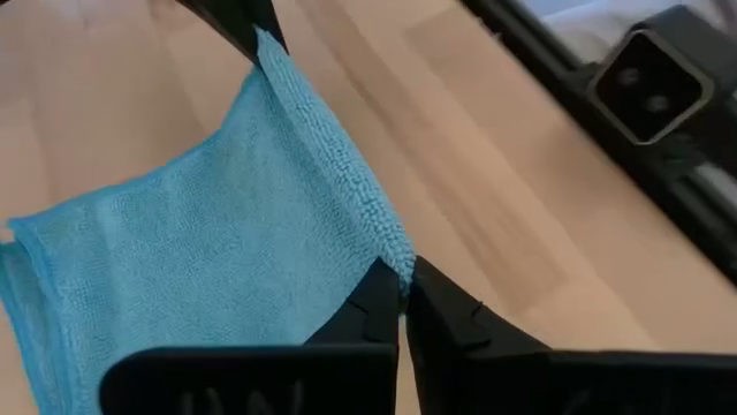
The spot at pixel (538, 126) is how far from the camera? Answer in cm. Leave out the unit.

20.9

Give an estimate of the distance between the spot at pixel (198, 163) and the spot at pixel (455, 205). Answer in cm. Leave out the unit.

14.4

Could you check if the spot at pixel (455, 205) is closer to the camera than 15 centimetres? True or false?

False.

